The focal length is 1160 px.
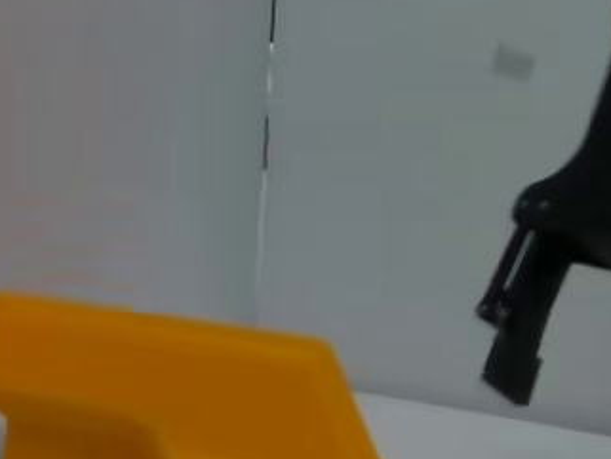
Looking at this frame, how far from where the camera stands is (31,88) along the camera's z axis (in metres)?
0.661

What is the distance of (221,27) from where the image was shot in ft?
2.739

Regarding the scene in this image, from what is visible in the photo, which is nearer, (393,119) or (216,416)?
(216,416)

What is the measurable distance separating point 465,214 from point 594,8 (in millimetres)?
173

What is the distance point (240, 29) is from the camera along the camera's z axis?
0.857m

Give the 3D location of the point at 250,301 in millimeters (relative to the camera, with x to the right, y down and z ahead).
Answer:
(-43, 57, 915)

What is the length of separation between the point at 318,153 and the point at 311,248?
7.4 cm

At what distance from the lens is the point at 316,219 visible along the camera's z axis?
2.914ft

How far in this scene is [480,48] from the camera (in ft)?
2.709

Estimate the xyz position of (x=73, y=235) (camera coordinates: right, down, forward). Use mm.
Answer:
(-140, 3, 711)

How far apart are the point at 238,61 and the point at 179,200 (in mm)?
122

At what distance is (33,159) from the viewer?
670 mm

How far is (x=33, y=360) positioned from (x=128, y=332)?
0.175 feet

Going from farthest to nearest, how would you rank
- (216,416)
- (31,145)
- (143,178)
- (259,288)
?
(259,288) > (143,178) > (31,145) > (216,416)

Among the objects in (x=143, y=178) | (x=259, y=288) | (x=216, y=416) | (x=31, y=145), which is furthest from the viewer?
(x=259, y=288)

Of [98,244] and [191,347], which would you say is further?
[98,244]

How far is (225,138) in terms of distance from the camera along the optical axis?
2.804 ft

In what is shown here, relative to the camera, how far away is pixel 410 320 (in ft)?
2.843

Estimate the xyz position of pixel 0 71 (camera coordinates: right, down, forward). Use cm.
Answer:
(-16.5, -8.6, 63.8)

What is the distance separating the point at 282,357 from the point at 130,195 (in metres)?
0.280

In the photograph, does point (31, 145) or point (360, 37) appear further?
point (360, 37)

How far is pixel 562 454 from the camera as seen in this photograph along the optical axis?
764 mm

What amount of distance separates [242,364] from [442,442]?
295mm
